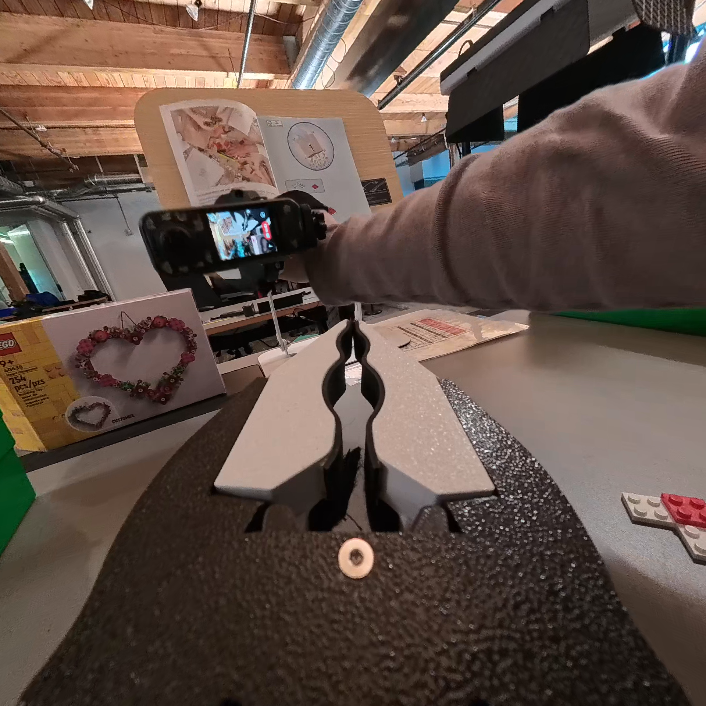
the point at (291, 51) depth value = 370.5 centimeters
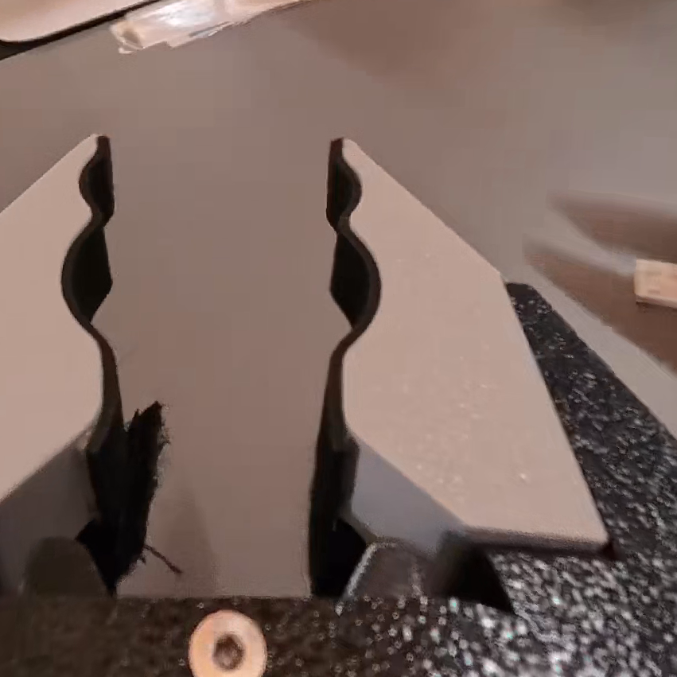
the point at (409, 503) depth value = 7.3 centimeters
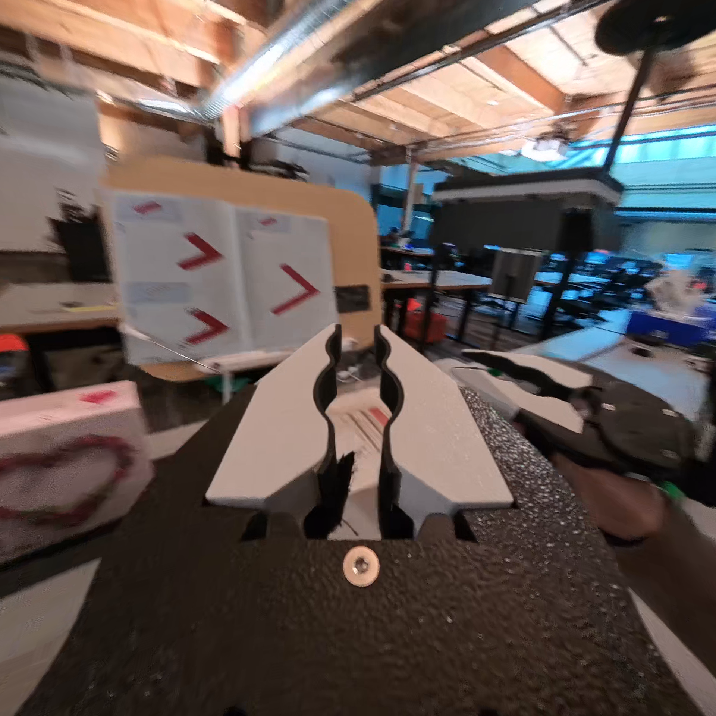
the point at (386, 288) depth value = 206.7 centimeters
